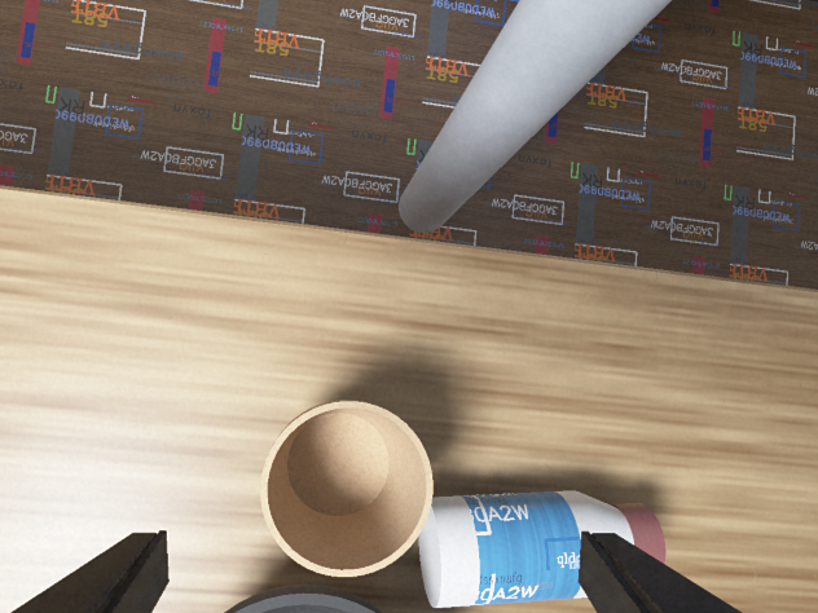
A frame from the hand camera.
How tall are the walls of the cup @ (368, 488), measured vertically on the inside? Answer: 5.1 centimetres
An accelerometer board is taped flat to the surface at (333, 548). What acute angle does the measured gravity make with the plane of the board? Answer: 5°
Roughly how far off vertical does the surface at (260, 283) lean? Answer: 90°
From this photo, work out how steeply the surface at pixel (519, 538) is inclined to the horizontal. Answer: 25°
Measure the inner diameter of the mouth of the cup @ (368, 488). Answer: 5.7 centimetres
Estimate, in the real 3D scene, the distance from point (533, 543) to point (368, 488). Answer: 7.3 centimetres
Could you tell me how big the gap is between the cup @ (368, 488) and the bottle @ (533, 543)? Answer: 0.9 centimetres
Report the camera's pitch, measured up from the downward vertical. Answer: 12°
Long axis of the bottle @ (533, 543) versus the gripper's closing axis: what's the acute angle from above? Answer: 1°
